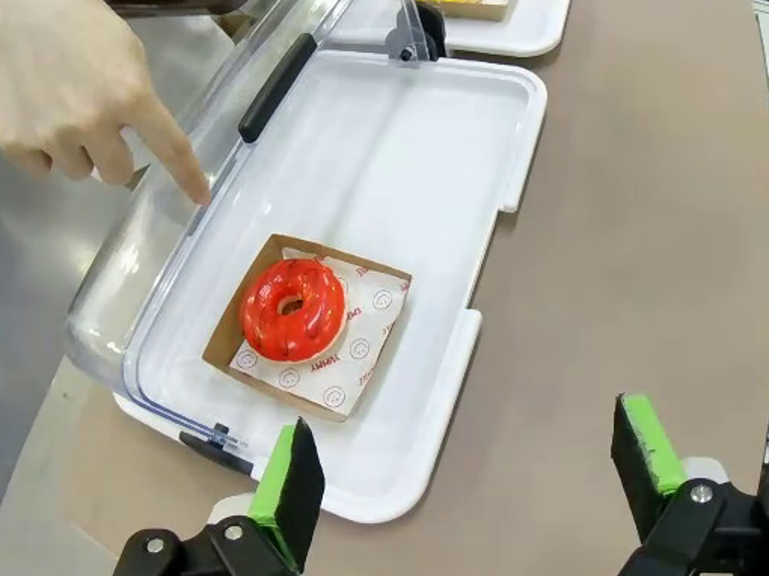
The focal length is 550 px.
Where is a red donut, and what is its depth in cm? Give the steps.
Location: (293, 306)
Opposite edges: (240, 310), (344, 310)
Apparent size = 344 - 240 = 104 px
Real size: about 8.3 cm
Depth = focal length * real size / apparent size = 550 * 8.3 / 104 = 43.9 cm
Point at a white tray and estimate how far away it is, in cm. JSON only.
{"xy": [391, 163], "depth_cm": 52.9}
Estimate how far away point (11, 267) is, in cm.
150.9
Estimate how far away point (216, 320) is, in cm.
44.7
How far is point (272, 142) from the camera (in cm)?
54.8
